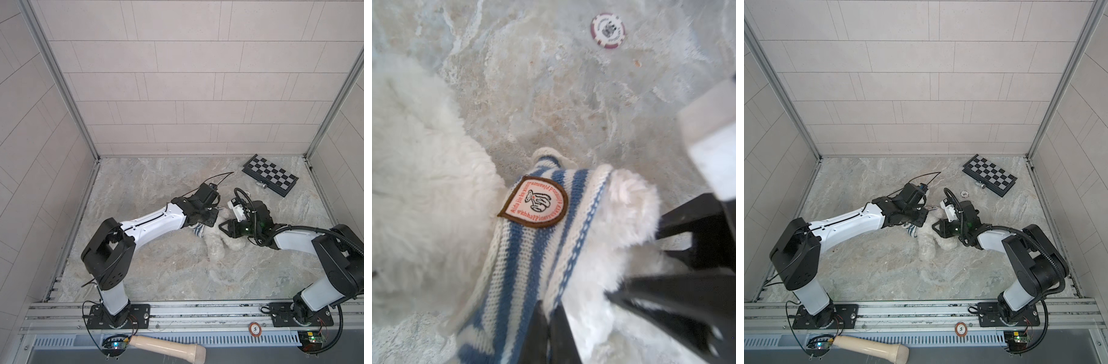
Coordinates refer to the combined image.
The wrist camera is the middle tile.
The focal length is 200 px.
Looking at the navy-and-white striped shirt at (528, 252) and the poker chip at (607, 30), the camera sits closer to the navy-and-white striped shirt.
Out of the badge at (534, 202) and the spot at (734, 184), the one further from the camera is the badge at (534, 202).
Relative to the camera, the spot at (481, 32) sits at a depth of 8.8 in.
Behind the spot at (591, 193), at a greater camera distance, sits the spot at (479, 172), by 0.9 in.
The z-distance from the camera to the spot at (710, 45) is 10.6 in.
Along the camera's viewing axis, the spot at (683, 41) is 10.4 in out.
